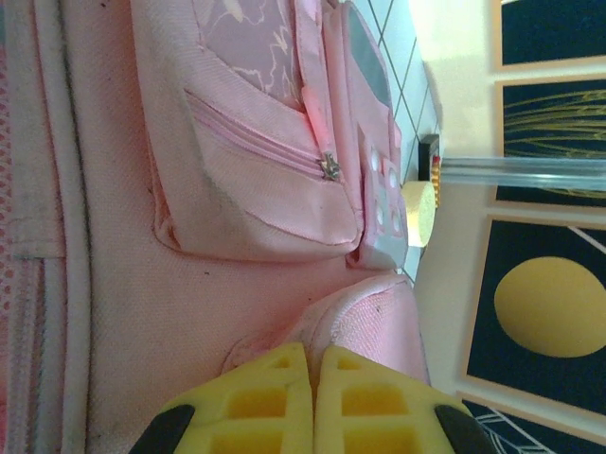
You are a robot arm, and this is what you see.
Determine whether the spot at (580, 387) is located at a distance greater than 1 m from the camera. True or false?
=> false
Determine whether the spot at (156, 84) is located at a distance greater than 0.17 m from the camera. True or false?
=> false
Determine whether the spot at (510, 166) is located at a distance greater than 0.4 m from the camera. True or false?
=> true
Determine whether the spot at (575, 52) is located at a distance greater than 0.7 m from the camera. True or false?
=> false
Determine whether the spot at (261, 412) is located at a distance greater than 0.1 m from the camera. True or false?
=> false
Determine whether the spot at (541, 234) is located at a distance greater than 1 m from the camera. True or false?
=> false
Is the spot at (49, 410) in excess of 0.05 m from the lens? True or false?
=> true
